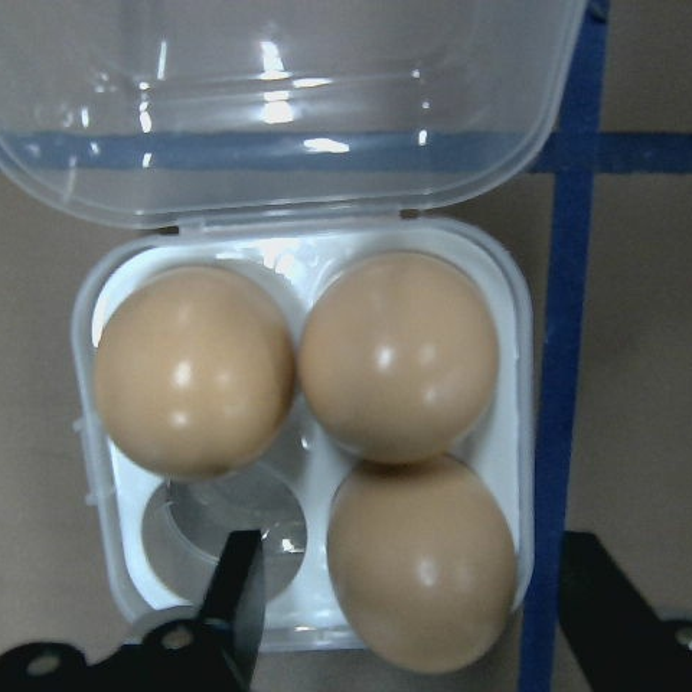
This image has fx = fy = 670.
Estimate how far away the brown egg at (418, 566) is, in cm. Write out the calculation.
Real size ≈ 4.0 cm
Edges: (330, 573), (515, 559)
Size in pixels = sqrt((515 - 330)^2 + (573 - 559)^2) = 186 px
Depth = focal length * real size / size in pixels = 670 * 4.0 / 186 = 14.4 cm
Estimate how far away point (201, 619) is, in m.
0.11
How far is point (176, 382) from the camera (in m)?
0.13
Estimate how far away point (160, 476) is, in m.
0.13
